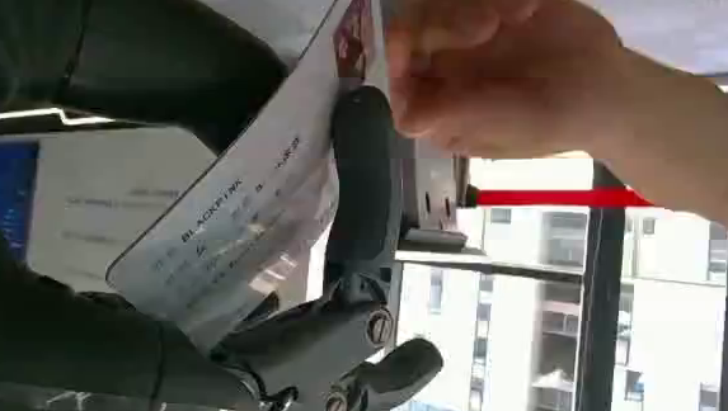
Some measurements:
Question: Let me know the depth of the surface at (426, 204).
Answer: 1.23 m

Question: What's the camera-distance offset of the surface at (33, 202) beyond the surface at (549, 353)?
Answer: 0.62 m

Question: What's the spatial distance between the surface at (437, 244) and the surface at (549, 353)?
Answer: 2.16 m

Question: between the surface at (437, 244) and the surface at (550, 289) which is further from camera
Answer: The surface at (550, 289)

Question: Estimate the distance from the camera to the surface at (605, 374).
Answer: 2.80 m

